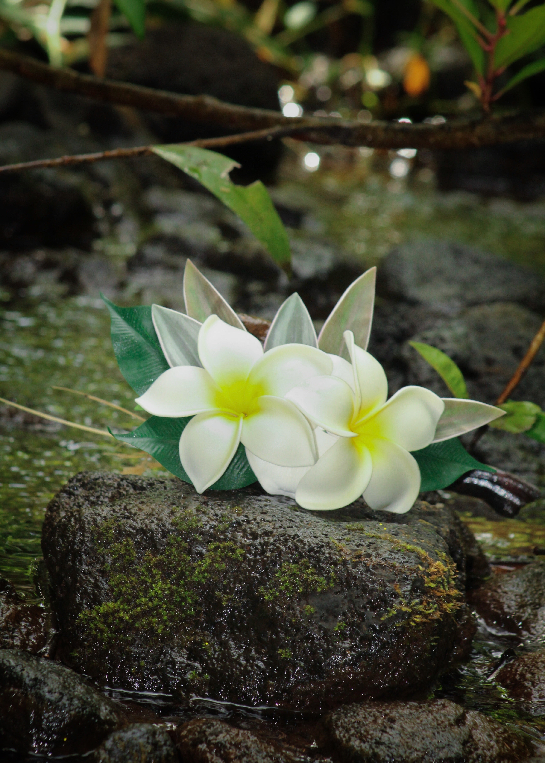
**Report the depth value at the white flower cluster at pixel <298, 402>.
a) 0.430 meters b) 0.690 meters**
a)

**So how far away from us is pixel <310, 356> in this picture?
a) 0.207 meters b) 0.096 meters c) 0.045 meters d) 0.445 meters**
d)

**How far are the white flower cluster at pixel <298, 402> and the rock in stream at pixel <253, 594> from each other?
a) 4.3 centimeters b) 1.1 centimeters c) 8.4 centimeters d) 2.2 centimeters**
c)

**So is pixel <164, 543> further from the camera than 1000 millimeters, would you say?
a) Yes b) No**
b)

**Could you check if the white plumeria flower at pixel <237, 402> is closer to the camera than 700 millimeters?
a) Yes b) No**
a)

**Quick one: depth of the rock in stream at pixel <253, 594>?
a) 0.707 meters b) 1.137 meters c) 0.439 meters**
c)

